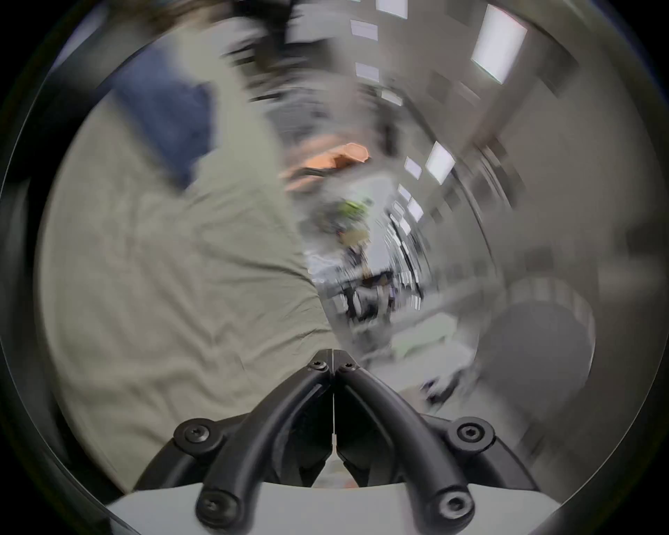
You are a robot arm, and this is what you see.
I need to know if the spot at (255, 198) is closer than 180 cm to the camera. yes
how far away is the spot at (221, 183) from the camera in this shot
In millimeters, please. 544 mm
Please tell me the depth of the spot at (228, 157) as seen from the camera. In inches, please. 24.1 in
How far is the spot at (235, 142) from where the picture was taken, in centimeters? 67.9 cm
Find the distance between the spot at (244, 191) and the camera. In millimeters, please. 709 mm
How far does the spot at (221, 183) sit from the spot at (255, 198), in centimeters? 25.7 cm
